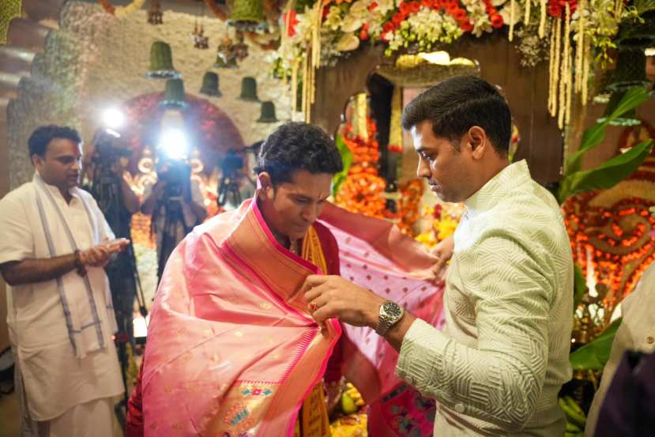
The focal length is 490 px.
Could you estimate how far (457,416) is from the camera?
144cm

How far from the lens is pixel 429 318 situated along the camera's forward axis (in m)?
2.25

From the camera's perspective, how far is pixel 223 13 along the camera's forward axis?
4660 millimetres

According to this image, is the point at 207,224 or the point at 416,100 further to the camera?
the point at 207,224

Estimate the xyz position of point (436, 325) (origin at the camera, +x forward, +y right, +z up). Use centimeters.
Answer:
(223, 49, -48)

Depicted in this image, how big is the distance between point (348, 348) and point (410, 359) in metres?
1.10

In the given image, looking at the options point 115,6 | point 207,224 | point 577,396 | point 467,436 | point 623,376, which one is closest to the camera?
point 623,376

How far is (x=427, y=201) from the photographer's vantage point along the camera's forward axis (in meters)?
5.84

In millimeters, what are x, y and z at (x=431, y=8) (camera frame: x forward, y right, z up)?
(3469, 734, 1479)

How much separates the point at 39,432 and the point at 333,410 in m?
2.06

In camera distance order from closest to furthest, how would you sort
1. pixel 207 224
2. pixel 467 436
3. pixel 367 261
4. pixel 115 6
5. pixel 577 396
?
pixel 467 436
pixel 207 224
pixel 367 261
pixel 577 396
pixel 115 6

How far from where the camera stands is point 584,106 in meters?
3.68

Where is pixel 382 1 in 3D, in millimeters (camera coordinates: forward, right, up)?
(3527, 396, 1555)

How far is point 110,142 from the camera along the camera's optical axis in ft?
9.71

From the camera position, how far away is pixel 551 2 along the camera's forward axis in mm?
3264

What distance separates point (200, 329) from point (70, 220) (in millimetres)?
1220

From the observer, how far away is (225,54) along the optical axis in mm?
4898

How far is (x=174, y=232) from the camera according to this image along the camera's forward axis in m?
4.23

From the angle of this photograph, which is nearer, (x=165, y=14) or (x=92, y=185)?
(x=92, y=185)

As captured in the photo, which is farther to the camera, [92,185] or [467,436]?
[92,185]

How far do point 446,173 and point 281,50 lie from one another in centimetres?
290

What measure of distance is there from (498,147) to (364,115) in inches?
172

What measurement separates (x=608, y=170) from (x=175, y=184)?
10.8 feet
